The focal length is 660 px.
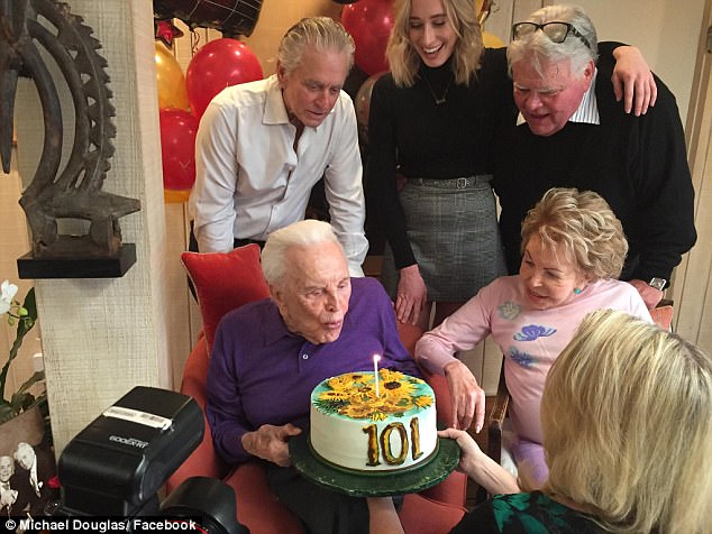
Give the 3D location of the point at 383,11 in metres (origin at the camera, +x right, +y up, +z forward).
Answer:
(0.10, 0.94, 2.41)

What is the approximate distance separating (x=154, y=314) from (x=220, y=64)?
1.21m

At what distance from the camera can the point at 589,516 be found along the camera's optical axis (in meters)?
0.98

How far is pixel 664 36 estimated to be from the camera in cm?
320

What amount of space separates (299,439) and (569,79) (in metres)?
1.18

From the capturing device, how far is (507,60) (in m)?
2.05

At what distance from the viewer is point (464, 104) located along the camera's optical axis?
206cm

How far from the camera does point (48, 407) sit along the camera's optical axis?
59.4 inches

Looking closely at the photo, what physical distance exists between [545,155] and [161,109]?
1.44 m

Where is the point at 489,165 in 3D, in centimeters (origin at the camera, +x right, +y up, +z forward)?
(44, 34, 218)

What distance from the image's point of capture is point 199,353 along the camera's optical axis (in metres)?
1.92

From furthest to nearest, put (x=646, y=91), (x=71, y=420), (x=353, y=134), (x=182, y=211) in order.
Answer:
1. (x=182, y=211)
2. (x=353, y=134)
3. (x=646, y=91)
4. (x=71, y=420)

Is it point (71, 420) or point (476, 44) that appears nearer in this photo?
point (71, 420)

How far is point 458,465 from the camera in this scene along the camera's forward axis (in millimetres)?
1383

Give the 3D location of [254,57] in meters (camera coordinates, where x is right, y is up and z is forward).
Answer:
(-0.38, 0.79, 2.47)

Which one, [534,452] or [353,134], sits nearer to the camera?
[534,452]

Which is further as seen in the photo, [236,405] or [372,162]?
[372,162]

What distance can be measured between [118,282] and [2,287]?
0.80ft

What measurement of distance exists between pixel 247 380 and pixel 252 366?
0.04m

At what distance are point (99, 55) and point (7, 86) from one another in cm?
20

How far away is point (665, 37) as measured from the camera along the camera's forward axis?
3.20m

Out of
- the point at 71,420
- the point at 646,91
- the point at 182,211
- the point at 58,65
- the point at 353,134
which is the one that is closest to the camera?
the point at 58,65

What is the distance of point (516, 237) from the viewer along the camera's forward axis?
219cm
